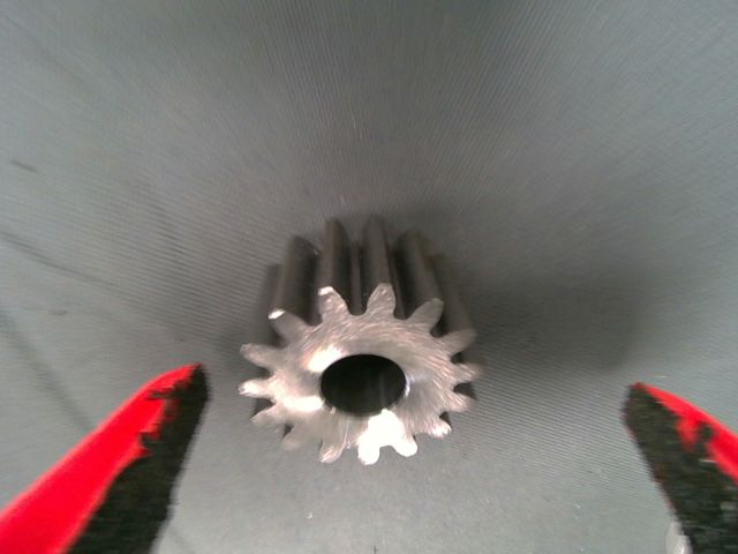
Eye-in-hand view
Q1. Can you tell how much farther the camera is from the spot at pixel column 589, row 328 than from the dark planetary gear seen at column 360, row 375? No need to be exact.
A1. approximately 2 centimeters

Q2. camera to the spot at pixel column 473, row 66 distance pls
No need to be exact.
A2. approximately 7 centimeters

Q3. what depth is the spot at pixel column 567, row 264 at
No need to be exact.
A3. approximately 10 centimeters

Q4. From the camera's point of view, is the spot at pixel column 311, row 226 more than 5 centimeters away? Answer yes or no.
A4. yes

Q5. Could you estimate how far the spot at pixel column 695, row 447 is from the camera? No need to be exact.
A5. approximately 7 centimeters

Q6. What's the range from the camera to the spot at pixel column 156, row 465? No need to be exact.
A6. approximately 7 centimeters

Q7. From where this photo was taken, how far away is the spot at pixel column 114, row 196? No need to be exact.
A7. approximately 8 centimeters

